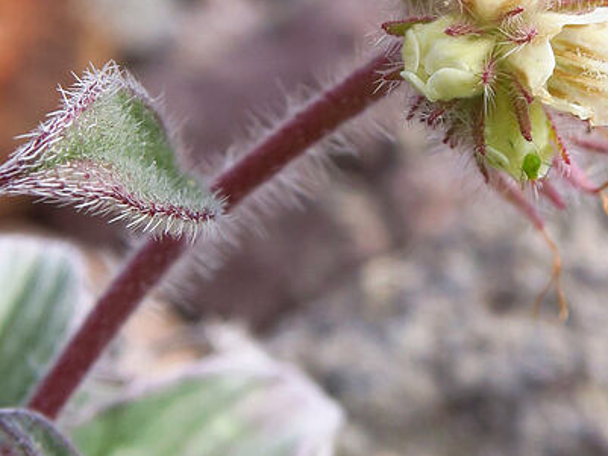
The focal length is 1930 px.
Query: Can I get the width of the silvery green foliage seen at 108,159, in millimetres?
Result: about 7 millimetres
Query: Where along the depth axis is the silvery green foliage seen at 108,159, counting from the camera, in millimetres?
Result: about 96 millimetres
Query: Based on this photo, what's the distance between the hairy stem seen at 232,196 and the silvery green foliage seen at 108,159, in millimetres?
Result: about 13 millimetres
